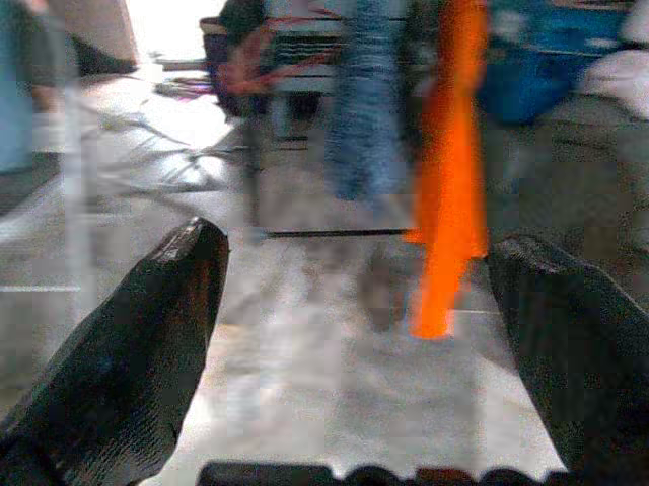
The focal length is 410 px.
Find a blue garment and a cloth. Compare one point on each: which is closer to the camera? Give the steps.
Blue garment: pixel (366, 162), depth ≈ 65.4 cm
Cloth: pixel (451, 228), depth ≈ 76.0 cm
Compare the depths: 65.4 < 76.0
Answer: blue garment
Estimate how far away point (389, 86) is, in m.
0.609
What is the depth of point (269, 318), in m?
1.079
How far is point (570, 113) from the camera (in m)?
0.862
